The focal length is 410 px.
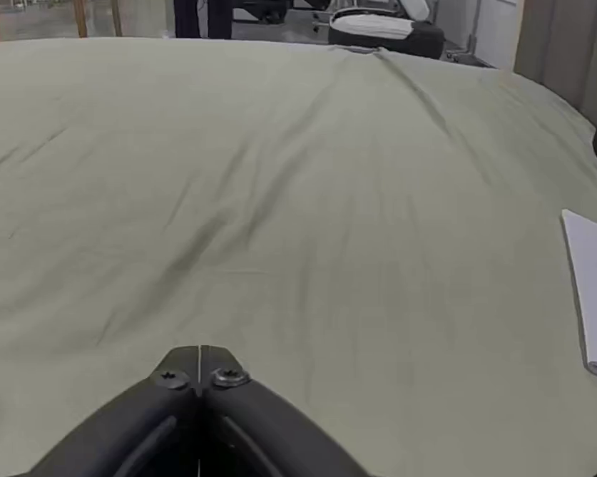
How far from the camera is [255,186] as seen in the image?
0.391 m

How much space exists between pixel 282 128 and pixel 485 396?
0.385 metres

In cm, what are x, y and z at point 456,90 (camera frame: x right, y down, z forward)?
(31.5, -26.8, 72.1)

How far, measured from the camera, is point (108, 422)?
0.070m

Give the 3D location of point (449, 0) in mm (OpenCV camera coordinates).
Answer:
(1493, -2058, 3153)

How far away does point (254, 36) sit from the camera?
3042 mm

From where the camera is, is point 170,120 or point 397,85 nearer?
point 170,120

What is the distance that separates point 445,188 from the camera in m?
0.430

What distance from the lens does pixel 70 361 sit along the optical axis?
21.3 cm

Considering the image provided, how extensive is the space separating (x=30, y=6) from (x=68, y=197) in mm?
6688

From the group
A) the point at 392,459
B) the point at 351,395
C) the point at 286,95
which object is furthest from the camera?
the point at 286,95

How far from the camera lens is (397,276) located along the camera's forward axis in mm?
318

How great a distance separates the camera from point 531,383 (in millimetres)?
248

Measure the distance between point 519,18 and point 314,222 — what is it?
96.6 centimetres

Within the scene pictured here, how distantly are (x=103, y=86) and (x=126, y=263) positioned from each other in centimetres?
44.6

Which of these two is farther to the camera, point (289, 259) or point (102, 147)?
point (102, 147)

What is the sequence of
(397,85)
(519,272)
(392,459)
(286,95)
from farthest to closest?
(397,85) > (286,95) > (519,272) > (392,459)

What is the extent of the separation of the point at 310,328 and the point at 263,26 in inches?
144.82

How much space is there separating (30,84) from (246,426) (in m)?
0.752

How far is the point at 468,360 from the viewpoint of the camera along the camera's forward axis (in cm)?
26.1

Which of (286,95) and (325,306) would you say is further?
(286,95)

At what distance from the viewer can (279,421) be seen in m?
0.076

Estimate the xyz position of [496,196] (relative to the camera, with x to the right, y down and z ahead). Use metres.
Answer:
(0.226, -0.040, 0.431)
